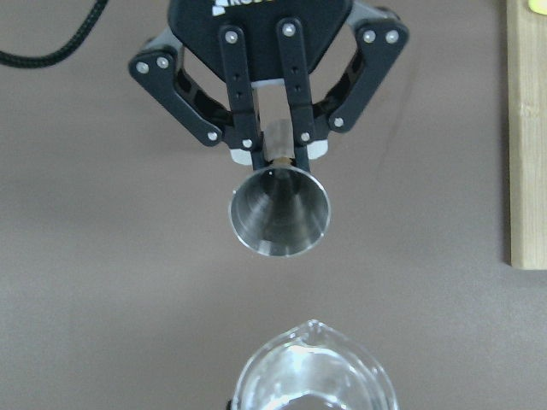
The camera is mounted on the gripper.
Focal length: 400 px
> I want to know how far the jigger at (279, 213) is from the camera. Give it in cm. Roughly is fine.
22 cm
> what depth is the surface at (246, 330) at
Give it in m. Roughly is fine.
0.37 m
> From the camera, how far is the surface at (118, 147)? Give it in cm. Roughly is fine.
38 cm
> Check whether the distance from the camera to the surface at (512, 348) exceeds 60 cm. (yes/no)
no
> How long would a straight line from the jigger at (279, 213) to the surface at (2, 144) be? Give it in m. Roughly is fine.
0.32 m
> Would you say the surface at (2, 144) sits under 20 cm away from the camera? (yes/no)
no
